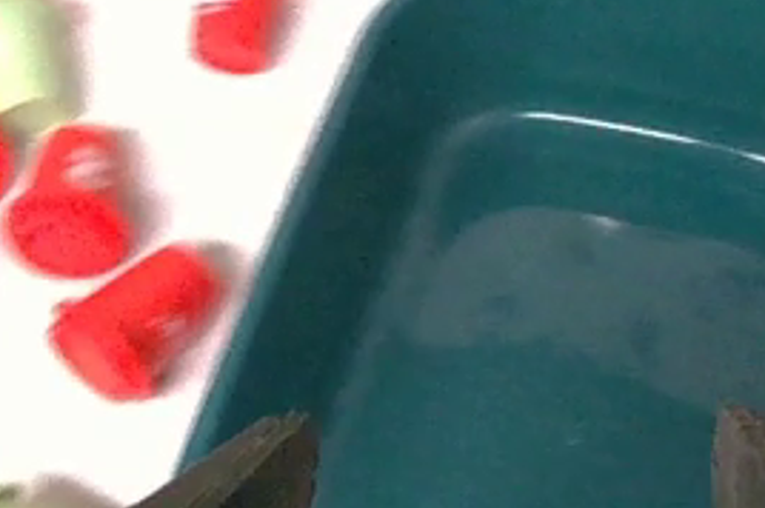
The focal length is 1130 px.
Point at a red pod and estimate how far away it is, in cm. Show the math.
Position in the image: (121, 338)
Edge pixels: (73, 369), (222, 284)
Span in pixels = √((222 - 73)² + (369 - 284)²) = 172 px
True span ≈ 4.8 cm
Depth = focal length · true span / span in pixels = 1130 · 4.8 / 172 = 31.5 cm
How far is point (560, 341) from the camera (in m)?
0.34
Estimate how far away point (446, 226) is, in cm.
35.3
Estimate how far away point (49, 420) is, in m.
0.33
